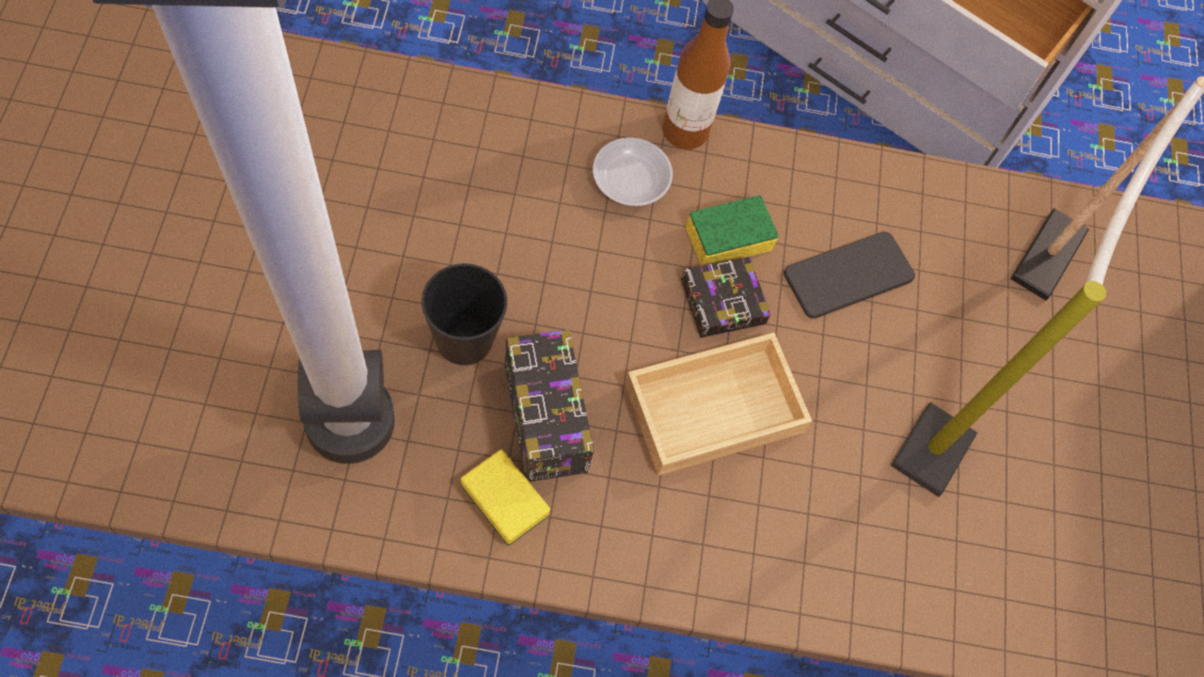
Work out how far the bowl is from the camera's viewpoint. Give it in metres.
approximately 1.50 m
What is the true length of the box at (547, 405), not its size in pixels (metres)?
approximately 0.15 m
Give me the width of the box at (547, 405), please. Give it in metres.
approximately 0.08 m
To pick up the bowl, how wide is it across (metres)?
approximately 0.10 m
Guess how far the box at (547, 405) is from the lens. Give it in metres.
approximately 1.28 m
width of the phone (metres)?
approximately 0.07 m
